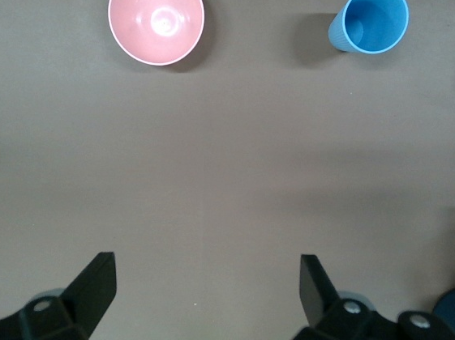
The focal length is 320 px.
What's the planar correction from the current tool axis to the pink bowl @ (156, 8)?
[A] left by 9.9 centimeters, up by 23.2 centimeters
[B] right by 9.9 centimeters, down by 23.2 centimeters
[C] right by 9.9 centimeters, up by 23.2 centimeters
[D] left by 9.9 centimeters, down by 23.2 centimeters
[A]
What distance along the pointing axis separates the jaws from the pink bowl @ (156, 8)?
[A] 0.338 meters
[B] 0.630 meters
[A]
